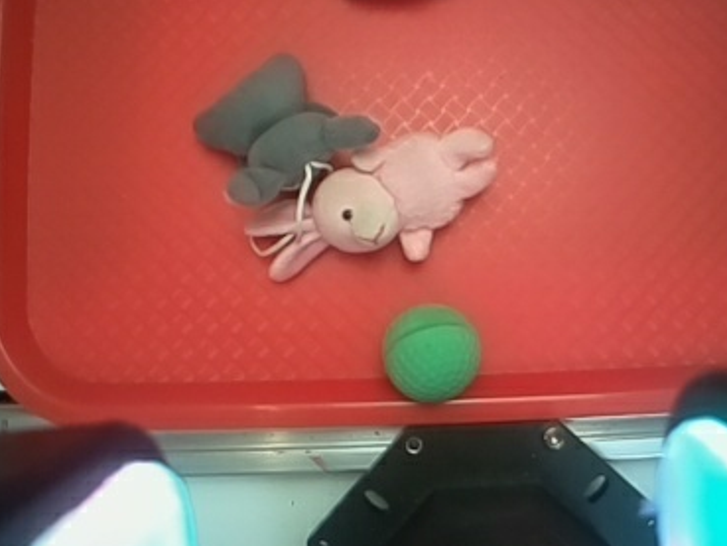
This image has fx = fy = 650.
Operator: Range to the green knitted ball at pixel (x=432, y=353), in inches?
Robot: 10.7 in
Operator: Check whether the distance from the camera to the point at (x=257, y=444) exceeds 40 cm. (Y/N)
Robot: N
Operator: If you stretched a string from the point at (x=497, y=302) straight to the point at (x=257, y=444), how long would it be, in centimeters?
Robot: 13.0 cm
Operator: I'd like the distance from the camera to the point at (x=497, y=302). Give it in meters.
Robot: 0.295 m
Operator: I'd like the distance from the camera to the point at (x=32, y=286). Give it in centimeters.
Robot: 31.8 cm
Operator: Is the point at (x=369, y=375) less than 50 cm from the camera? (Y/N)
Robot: Y
